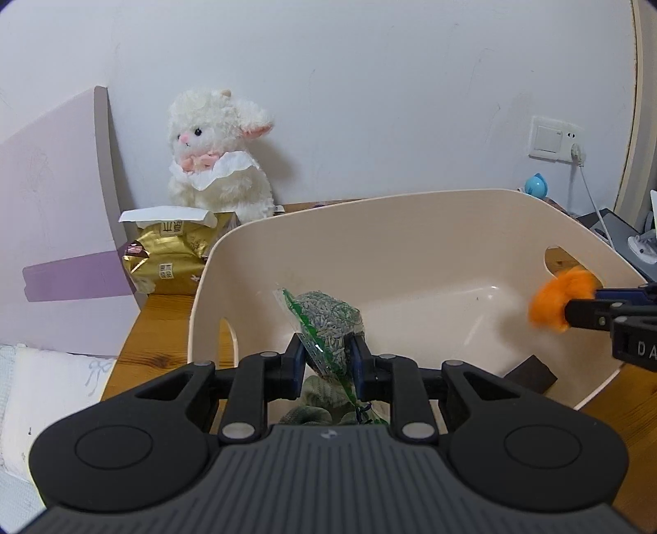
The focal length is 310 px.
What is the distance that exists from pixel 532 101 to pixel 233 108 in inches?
21.26

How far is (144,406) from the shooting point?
61 millimetres

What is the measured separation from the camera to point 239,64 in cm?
38.8

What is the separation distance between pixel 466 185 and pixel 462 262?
1.015 feet

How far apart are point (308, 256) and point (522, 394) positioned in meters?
0.206

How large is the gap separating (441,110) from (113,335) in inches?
30.69

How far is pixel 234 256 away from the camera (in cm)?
22.2

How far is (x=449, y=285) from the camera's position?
31.0 centimetres

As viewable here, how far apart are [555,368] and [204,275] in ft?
0.974

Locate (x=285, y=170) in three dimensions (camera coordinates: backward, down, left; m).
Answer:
(-0.502, -0.166, 0.075)

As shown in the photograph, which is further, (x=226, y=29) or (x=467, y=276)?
(x=226, y=29)

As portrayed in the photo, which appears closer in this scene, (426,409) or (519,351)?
(426,409)

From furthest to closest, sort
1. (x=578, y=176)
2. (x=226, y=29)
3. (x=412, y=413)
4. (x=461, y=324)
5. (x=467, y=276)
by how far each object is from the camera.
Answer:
(x=578, y=176), (x=226, y=29), (x=467, y=276), (x=461, y=324), (x=412, y=413)

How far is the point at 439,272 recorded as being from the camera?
0.299 m

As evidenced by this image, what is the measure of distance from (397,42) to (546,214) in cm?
35.3

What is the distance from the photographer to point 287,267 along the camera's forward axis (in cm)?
25.5

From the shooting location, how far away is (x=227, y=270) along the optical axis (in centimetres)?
21.4

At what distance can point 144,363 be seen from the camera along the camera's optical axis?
0.863 feet

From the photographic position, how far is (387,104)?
44.5cm

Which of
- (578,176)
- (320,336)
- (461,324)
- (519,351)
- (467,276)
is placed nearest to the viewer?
(320,336)

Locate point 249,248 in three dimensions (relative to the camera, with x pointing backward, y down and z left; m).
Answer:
(-0.232, -0.015, 0.062)

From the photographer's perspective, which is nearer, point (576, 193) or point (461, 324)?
point (461, 324)

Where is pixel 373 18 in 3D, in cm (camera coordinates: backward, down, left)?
(-35.7, -38.6, -6.8)
